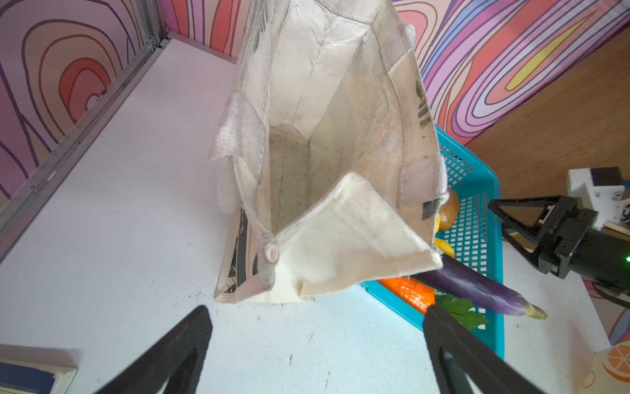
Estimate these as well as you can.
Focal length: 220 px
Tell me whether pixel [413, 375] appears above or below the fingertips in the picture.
Pixel [413, 375] appears below the fingertips in the picture.

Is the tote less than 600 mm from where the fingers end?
Yes.

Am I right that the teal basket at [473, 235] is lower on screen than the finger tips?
No.

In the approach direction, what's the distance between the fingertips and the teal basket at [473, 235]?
265 mm.

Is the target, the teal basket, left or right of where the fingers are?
From what I can see, right.

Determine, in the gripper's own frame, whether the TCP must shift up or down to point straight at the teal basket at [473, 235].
You'd move down.

